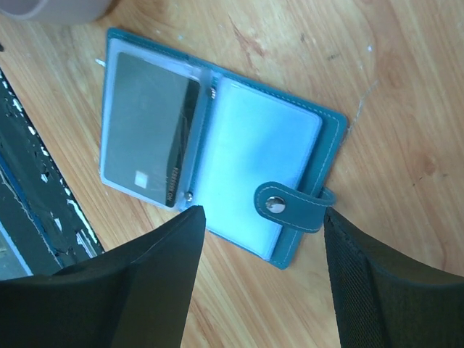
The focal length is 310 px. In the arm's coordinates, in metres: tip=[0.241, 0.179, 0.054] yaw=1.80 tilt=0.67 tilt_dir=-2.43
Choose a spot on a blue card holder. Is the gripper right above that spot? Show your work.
Blue card holder: pixel (217, 143)
Spot straight below the gripper: (267, 207)
Error right in the picture ≈ -0.040 m
Error up in the picture ≈ 0.026 m
Picture right, in the arm's axes = (cos(yaw), sin(yaw)) = (cos(1.80), sin(1.80)) = (-0.227, 0.974)
Picture up, in the arm's axes = (-sin(yaw), cos(yaw)) = (-0.974, -0.227)
Move = error right × picture right + error up × picture up = -0.040 × (-0.227, 0.974) + 0.026 × (-0.974, -0.227) = (-0.016, -0.045) m
Target = tip + move = (0.241, 0.179) + (-0.016, -0.045) = (0.225, 0.134) m
Length of the move = √((-0.016)² + (-0.045)²) = 0.048 m
Lined up (within 0.02 m)? 0.048 ≥ 0.02, so no
